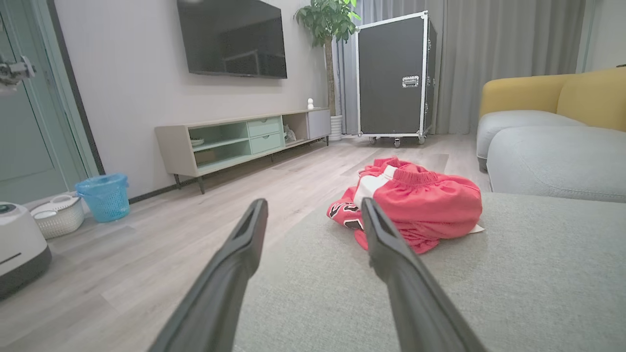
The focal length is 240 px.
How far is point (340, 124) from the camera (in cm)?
351.7
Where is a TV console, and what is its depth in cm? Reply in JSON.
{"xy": [244, 139], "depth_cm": 206.0}
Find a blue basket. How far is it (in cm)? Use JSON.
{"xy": [103, 196], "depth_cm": 137.0}
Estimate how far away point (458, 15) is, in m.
2.983
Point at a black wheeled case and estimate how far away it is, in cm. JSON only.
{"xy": [393, 76], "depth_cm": 254.0}
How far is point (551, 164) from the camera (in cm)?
67.0
